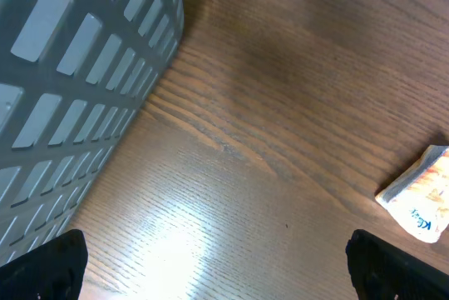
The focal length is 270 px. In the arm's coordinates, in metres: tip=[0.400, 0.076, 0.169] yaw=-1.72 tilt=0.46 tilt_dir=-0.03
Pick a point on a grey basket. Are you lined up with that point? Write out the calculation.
Grey basket: pixel (57, 62)
Where the gripper would land: (223, 183)
Offset right in the picture ~ -0.061 m
Offset up in the picture ~ 0.067 m
Picture right, in the arm's axes = (cos(yaw), sin(yaw)) = (cos(-1.72), sin(-1.72)) = (-0.149, -0.989)
Picture up, in the arm's axes = (-sin(yaw), cos(yaw)) = (0.989, -0.149)
Move = offset right * picture right + offset up * picture up = -0.061 * (-0.149, -0.989) + 0.067 * (0.989, -0.149) = (0.075, 0.050) m
Goal = tip + move = (0.400, 0.076) + (0.075, 0.050) = (0.475, 0.126) m
Distance to move = sqrt(0.075**2 + 0.050**2) = 0.090 m
Lined up (within 0.02 m)? 0.090 >= 0.02, so no
